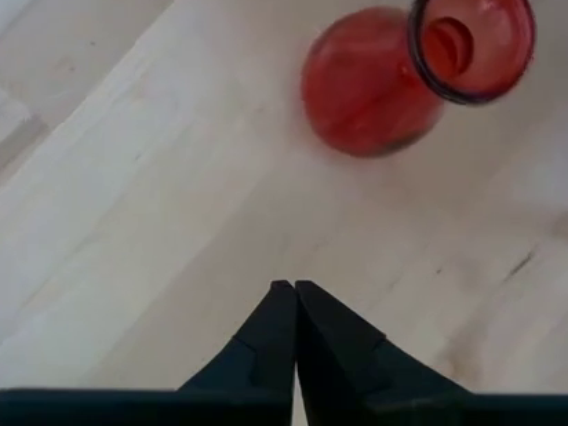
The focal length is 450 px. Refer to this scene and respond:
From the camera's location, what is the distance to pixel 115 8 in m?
0.213

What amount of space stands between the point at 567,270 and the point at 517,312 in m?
0.039

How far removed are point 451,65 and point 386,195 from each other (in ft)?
0.346

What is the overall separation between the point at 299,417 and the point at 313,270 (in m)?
0.082

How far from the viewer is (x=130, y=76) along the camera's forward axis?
216 millimetres

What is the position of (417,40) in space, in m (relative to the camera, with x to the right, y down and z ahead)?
(0.039, -0.052, 0.137)

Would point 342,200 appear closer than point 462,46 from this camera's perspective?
No

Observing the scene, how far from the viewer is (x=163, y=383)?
0.752 feet

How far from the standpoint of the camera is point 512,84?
0.474 feet

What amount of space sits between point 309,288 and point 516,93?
0.216 meters

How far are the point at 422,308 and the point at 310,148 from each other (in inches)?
4.32

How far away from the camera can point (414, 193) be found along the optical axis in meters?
0.251

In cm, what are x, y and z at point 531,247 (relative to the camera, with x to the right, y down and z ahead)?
(14.2, 2.0, 26.7)

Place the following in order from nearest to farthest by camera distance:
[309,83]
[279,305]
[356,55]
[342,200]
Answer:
[279,305], [356,55], [309,83], [342,200]

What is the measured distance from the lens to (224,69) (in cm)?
22.5

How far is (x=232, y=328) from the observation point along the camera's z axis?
0.770 ft

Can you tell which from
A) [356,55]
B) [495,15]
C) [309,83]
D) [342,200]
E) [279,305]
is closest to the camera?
[279,305]

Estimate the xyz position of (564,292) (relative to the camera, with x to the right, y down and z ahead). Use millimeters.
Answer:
(165, 47, 274)

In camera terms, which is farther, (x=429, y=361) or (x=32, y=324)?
(x=429, y=361)

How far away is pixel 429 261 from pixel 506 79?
0.430ft

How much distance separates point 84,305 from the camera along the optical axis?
21.9 cm

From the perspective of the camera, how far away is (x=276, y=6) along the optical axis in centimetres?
22.8
